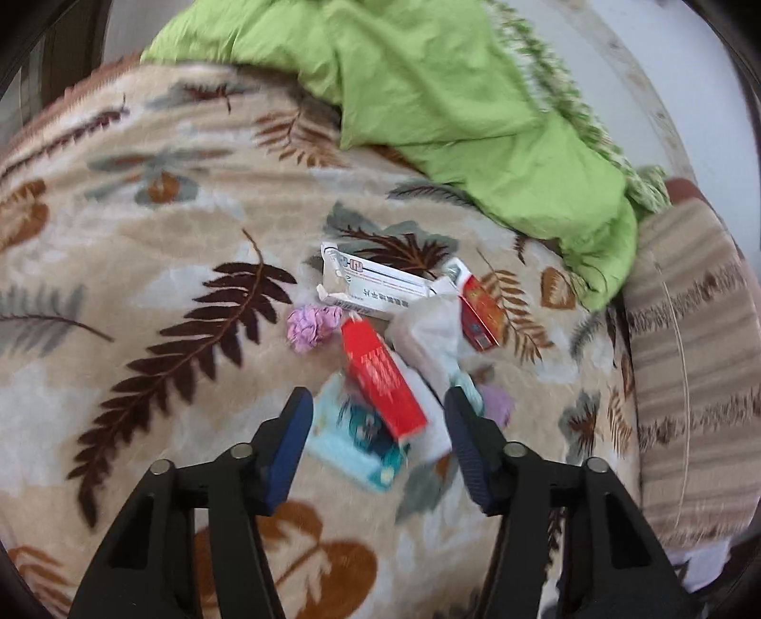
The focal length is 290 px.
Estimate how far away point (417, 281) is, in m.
0.267
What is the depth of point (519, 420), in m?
0.270
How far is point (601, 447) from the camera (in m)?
0.328
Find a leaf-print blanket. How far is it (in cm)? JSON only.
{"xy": [157, 266], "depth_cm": 16.4}
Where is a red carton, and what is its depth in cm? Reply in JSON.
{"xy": [383, 381], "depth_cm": 15.7}
